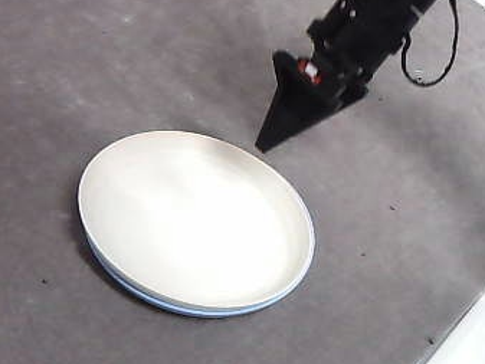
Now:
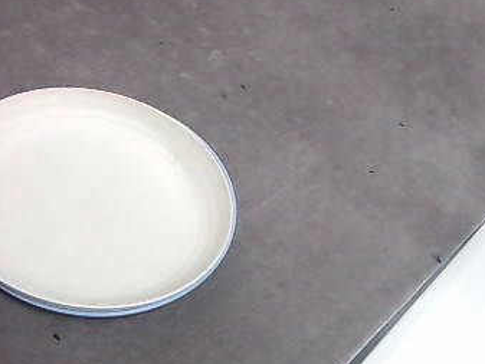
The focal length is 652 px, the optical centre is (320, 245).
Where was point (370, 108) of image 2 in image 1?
[361, 193]
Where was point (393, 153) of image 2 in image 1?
[384, 236]
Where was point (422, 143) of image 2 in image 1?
[412, 225]
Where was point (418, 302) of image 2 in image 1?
out of view
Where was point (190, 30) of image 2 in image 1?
[188, 122]
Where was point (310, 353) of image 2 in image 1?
out of view
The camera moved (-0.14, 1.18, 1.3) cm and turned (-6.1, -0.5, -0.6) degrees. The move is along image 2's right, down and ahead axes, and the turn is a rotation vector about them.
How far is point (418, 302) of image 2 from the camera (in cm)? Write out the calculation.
Same point in image 1: out of view, so can't triangulate
Depth by eye: about 55.2 cm
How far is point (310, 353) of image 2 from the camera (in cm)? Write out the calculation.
Same point in image 1: out of view, so can't triangulate
Depth by eye: about 49.6 cm
